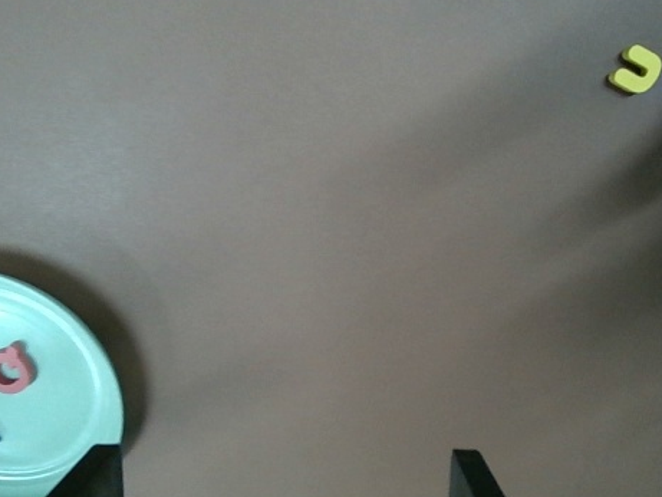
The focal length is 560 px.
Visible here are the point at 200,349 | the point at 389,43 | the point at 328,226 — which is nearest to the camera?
the point at 389,43

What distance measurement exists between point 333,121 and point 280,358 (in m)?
0.17

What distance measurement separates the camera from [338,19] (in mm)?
329

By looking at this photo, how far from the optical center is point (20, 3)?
0.32 meters

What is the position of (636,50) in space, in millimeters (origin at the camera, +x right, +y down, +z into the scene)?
(180, -116, 331)

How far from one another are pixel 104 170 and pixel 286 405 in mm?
206

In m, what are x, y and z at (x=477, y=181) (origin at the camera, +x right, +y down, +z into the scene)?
(0.094, -0.043, 0.360)

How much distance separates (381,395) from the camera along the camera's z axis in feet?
1.33

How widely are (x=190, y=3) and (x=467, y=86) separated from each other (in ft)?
0.56

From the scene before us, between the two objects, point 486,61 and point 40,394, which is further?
point 40,394

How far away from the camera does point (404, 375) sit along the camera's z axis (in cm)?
40.0

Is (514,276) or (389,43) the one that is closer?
(389,43)

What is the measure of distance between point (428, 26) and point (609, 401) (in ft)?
0.97

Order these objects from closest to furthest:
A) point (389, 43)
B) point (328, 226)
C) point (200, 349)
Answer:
point (389, 43) → point (328, 226) → point (200, 349)

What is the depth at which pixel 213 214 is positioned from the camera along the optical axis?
0.36 metres

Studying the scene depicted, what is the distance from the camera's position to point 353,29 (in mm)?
331

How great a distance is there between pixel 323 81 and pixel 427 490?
12.40 inches

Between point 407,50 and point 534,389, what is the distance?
0.26 m

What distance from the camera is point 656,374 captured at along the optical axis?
0.41 metres

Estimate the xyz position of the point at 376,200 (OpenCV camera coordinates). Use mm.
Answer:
(29, -31, 362)

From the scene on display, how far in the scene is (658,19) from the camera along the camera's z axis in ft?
1.09

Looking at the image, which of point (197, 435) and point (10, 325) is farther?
point (197, 435)

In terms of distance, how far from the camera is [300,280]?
0.38 meters
